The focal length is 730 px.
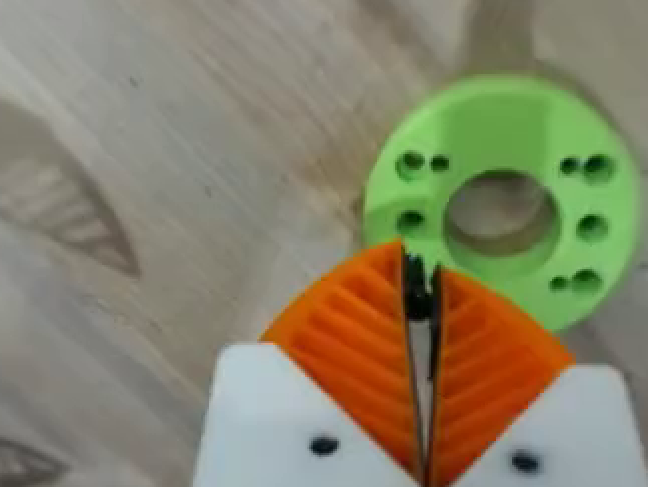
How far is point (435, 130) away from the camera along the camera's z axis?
0.22 m

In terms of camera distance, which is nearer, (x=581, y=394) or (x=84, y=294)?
(x=581, y=394)

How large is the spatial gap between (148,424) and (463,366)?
0.588 feet

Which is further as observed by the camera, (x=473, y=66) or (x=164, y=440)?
(x=164, y=440)

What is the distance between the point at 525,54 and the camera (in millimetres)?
224

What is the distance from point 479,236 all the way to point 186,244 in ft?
0.34

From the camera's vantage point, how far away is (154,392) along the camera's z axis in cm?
29.8

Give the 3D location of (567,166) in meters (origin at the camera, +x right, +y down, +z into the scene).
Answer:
(0.076, -0.024, 0.221)

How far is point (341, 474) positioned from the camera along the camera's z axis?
0.438ft

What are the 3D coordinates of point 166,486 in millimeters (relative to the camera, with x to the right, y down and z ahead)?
(-65, 101, 315)

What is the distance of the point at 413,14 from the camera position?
0.742 ft

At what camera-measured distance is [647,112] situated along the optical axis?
22.4 cm

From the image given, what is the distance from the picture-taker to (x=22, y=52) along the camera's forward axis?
254 millimetres

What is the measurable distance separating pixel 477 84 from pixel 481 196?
0.04 metres

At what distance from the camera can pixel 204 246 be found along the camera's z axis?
10.61 inches

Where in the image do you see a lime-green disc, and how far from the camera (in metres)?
(501,198), 0.239 metres

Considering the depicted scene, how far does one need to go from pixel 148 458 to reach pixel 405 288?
175 millimetres

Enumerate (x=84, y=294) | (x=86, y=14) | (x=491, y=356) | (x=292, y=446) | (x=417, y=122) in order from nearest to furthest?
1. (x=292, y=446)
2. (x=491, y=356)
3. (x=417, y=122)
4. (x=86, y=14)
5. (x=84, y=294)
